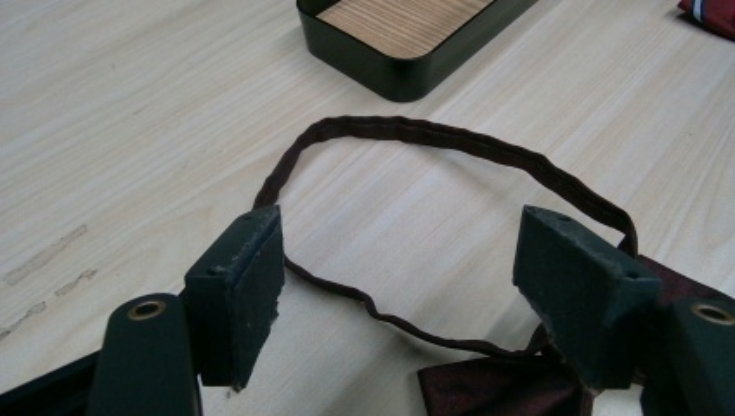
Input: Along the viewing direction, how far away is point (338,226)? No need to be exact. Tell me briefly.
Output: The depth is 18 centimetres.
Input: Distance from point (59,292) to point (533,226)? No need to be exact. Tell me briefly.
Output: Close to 20 centimetres.
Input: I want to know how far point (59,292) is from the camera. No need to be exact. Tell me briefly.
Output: 17 centimetres or so.
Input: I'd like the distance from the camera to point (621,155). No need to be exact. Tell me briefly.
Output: Roughly 20 centimetres from the viewpoint.
